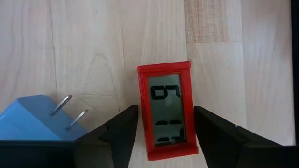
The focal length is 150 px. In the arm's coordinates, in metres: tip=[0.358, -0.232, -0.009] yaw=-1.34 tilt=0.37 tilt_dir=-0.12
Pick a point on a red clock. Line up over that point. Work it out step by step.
Red clock: at (170, 112)
Going straight down, the gripper lands at: (164, 111)
Gap right in the picture: about -0.001 m
Gap up in the picture: about 0.002 m
Picture right, in the arm's axes = (cos(yaw), sin(yaw)) = (cos(-1.34), sin(-1.34)) = (0.229, -0.973)
Picture up, in the arm's axes = (-sin(yaw), cos(yaw)) = (0.973, 0.229)
Move = gap right * picture right + gap up * picture up = -0.001 * (0.229, -0.973) + 0.002 * (0.973, 0.229) = (0.002, 0.001) m
Goal = tip + move = (0.358, -0.232) + (0.002, 0.001) = (0.360, -0.231) m
Length of the move = sqrt(0.002^2 + 0.001^2) = 0.002 m
Lined up before the move (within 0.02 m)? 0.002 < 0.02, so yes
